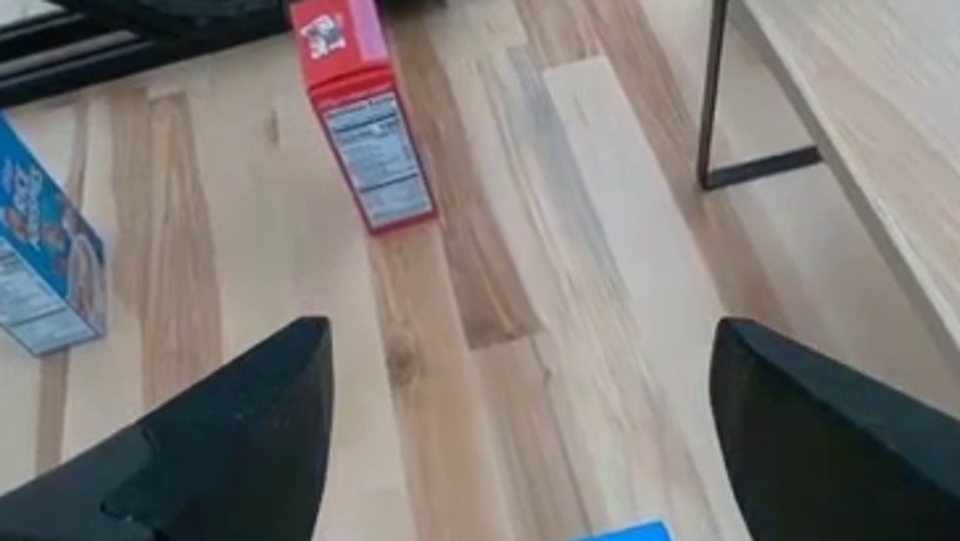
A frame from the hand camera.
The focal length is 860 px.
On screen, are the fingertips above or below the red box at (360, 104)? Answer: below
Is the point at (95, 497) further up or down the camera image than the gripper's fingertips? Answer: down
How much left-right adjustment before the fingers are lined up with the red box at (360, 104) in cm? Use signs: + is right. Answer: -5.4
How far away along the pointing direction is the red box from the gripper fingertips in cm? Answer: 31.1
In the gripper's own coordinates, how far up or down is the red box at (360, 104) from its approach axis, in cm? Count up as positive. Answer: -4.2
